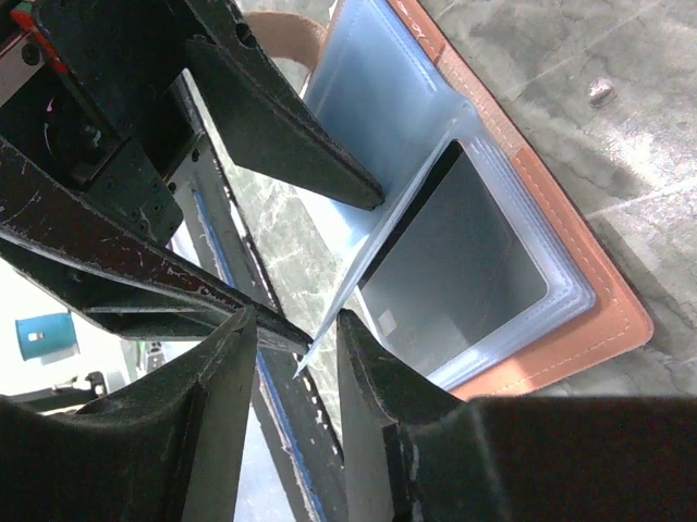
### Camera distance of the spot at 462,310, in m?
Depth: 0.163 m.

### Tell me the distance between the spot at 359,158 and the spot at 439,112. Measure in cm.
Somewhere around 4.5 cm.

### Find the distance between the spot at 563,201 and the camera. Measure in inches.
Its depth is about 5.2 in.

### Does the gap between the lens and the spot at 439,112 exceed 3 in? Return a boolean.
True

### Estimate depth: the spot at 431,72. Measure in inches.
That's 6.0 in.

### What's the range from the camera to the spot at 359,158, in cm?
It's roughly 19.0 cm from the lens.

